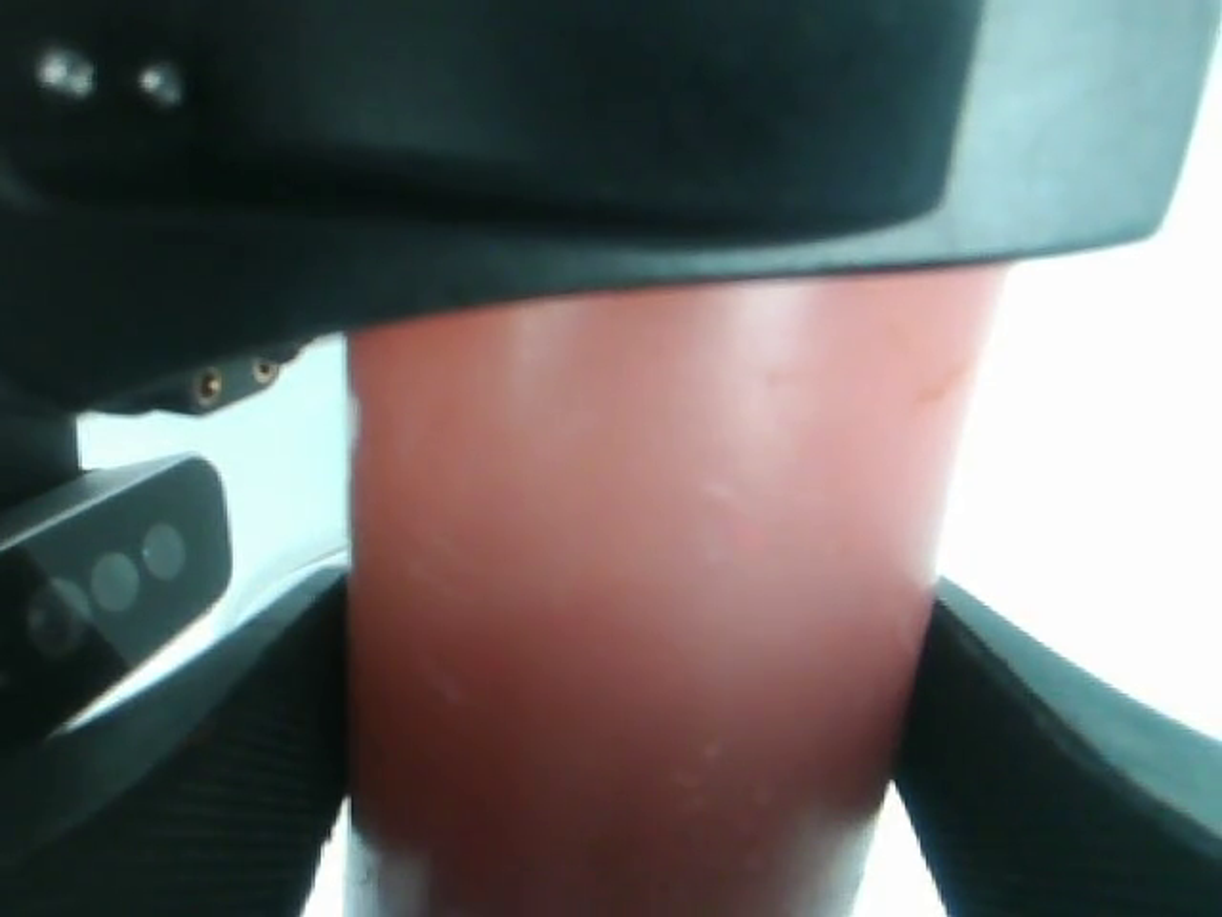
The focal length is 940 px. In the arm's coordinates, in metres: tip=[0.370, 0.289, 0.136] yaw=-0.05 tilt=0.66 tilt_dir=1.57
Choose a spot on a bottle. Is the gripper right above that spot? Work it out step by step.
Bottle: pixel (650, 535)
Going straight down, the gripper lands at: (624, 701)
Error right in the picture ~ 0.001 m
Error up in the picture ~ 0.010 m
Picture right, in the arm's axes = (cos(yaw), sin(yaw)) = (cos(-0.05), sin(-0.05)) = (0.999, -0.050)
Picture up, in the arm's axes = (-sin(yaw), cos(yaw)) = (0.050, 0.999)
Move = error right * picture right + error up * picture up = 0.001 * (0.999, -0.050) + 0.010 * (0.050, 0.999) = (0.001, 0.010) m
Goal = tip + move = (0.370, 0.289) + (0.001, 0.010) = (0.371, 0.299) m
Distance to move = sqrt(0.001**2 + 0.010**2) = 0.010 m
Lined up (within 0.02 m)? 0.010 < 0.02, so yes
